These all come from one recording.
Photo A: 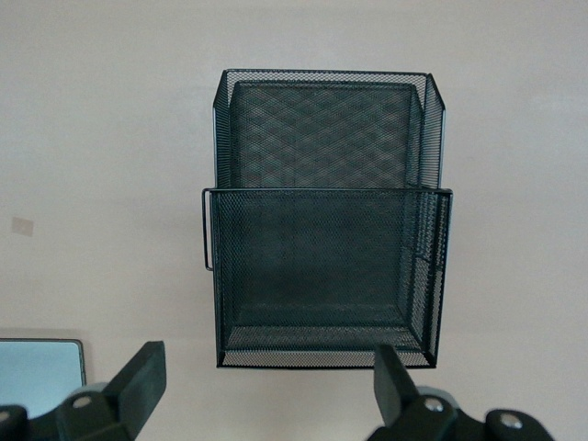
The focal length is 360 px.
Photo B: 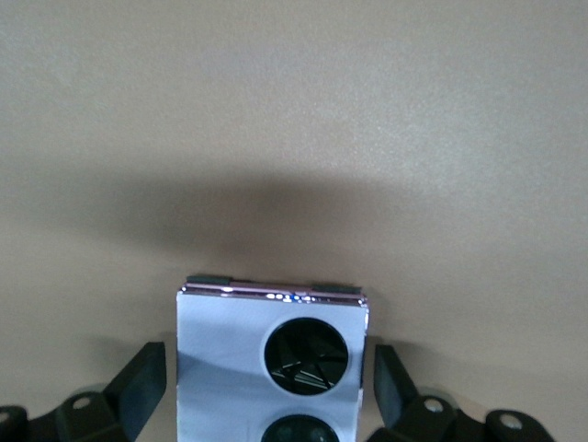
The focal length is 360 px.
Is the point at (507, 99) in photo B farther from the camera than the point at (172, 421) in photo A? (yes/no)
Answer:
no
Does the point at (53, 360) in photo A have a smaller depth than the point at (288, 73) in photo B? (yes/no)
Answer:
no
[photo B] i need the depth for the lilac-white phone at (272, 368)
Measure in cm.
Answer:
about 13.5 cm
